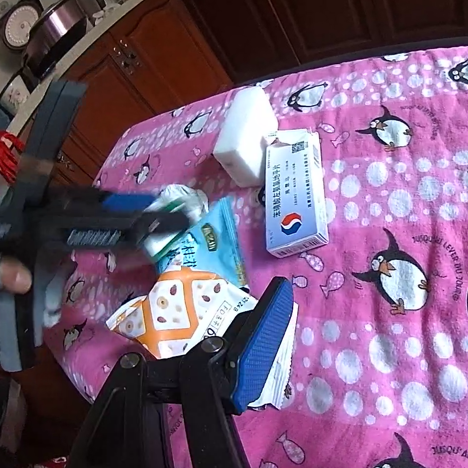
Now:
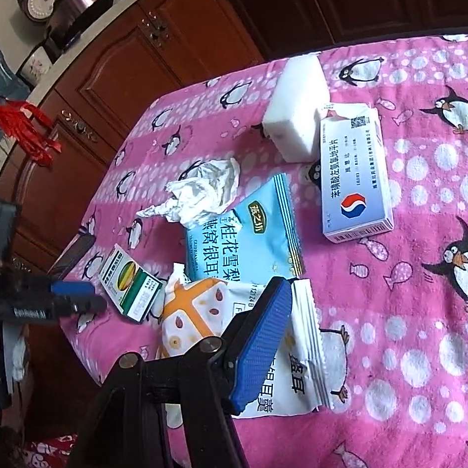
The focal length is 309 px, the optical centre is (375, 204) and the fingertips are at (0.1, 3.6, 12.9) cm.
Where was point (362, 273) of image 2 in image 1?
[302, 283]
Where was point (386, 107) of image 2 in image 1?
[325, 131]
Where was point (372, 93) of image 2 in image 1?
[315, 118]
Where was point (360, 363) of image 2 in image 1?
[301, 363]
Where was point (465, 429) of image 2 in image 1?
[394, 421]
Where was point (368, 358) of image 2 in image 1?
[308, 359]
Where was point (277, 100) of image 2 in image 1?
[225, 132]
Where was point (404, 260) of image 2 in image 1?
[337, 270]
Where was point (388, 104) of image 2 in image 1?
[328, 127]
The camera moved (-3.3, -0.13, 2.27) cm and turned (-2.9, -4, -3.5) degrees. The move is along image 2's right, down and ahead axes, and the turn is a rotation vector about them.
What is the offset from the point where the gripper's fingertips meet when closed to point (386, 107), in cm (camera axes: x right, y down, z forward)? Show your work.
In image 1: (325, 131)
Lens distortion: small
Corrected for the turn = (325, 131) rotated by (2.9, 4, 3.5) degrees = (351, 113)
Parallax in x = 351 - 386 = -35 px
Pixels from centre = 351 - 375 = -24 px
Depth = (focal length * move right - pixels from centre * move ahead) / parallax = (309 * (-3.3) - (-24) * 2.27) / (-35) = (-1019.7 - (-54.48)) / (-35) = -965.22 / (-35) = 27.6 cm
Right of the camera ≈ 1.0 cm
Down from the camera ≈ -8.9 cm
From the fingertips = (right, down, depth) - fingertips = (1.0, -8.9, 27.6) - (0.1, 3.6, 12.9) = (0.9, -12.5, 14.7) cm
Is that point where the fingertips would close? no
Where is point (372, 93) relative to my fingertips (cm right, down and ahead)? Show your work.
In image 1: (315, 118)
Lens distortion: too large to triangulate
Estimated depth ≈ 28.7 cm
Right of the camera ≈ -0.3 cm
Down from the camera ≈ -10.7 cm
From the fingertips = (right, down, depth) - fingertips = (-0.3, -10.7, 28.7) - (0.1, 3.6, 12.9) = (-0.4, -14.3, 15.8) cm
Is that point where the fingertips would close? no
